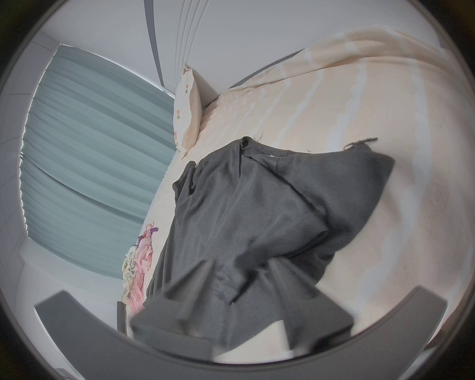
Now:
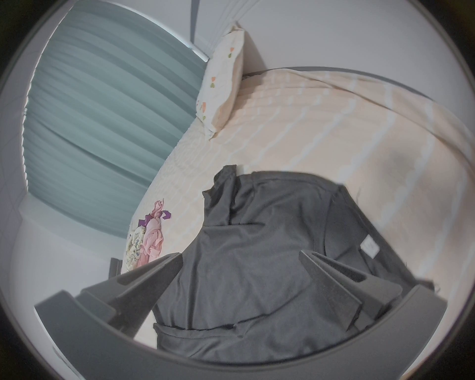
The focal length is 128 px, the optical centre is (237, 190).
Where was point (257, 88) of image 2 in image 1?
[213, 111]
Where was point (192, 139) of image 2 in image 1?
[173, 166]
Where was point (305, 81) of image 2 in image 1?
[238, 93]
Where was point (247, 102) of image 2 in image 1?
[207, 123]
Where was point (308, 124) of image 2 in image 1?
[237, 119]
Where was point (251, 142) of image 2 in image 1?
[206, 147]
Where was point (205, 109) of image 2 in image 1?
[176, 136]
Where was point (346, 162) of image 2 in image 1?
[255, 126]
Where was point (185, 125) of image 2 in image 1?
[169, 159]
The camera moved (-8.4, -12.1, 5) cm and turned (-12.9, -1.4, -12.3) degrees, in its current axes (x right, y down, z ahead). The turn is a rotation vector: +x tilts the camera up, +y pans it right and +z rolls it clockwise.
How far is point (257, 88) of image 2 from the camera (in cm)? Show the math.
Match in image 1: (213, 111)
Lens distortion: too large to triangulate
Estimated depth ~ 40.8 cm
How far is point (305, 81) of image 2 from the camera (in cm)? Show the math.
Match in image 1: (238, 93)
Lens distortion: too large to triangulate
Estimated depth ~ 24.7 cm
